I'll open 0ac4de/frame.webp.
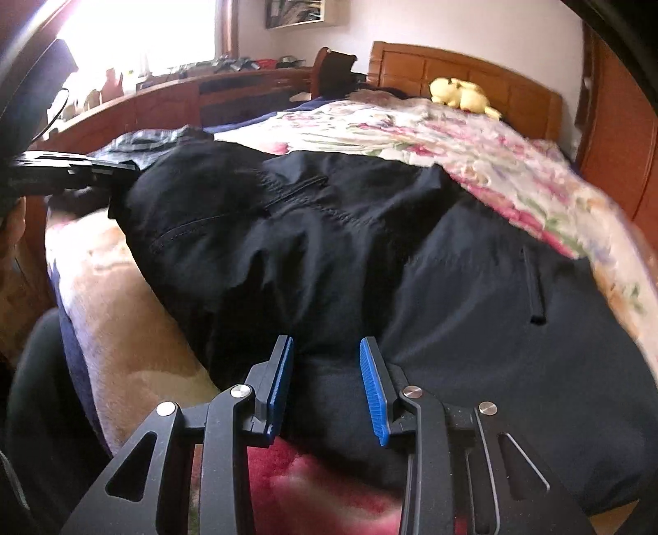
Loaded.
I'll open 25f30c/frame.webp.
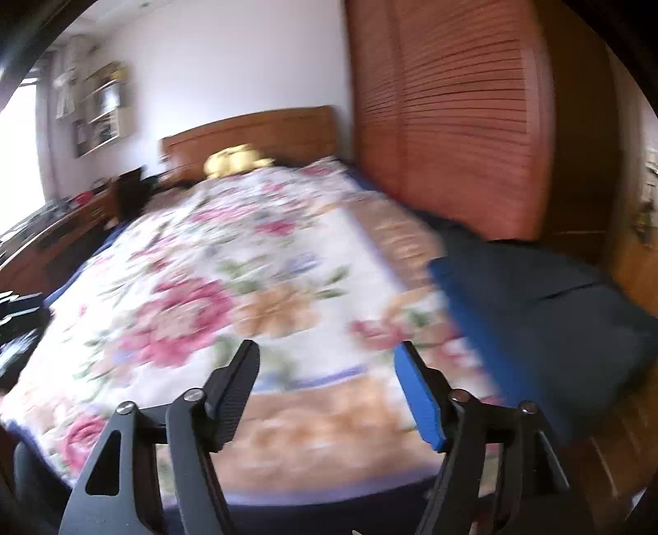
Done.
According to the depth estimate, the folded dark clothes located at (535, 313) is 11 in from the camera.
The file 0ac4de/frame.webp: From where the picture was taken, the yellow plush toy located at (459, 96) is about 41 in away.
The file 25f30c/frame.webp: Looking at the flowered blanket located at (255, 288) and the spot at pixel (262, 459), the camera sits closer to the spot at pixel (262, 459).
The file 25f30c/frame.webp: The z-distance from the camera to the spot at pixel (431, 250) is 22 in.
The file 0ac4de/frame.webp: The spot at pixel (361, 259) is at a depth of 6 in.
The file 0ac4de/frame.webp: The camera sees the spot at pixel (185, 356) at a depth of 5 in.
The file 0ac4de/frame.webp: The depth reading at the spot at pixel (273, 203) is 7 in.
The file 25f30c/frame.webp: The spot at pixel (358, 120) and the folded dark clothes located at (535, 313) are 59 in apart.
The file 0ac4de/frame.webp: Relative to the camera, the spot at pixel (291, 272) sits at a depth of 6 in.
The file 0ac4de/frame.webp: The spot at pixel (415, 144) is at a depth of 19 in.
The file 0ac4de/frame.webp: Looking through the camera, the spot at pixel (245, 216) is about 7 in away.
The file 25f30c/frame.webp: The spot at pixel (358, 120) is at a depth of 53 in.
